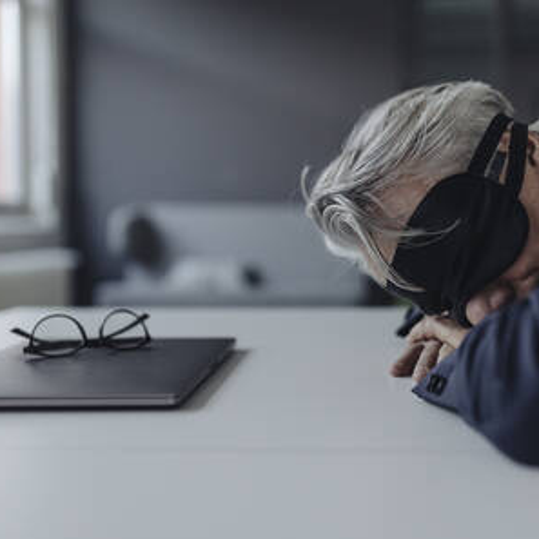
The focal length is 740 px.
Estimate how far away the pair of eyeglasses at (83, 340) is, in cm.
105.6
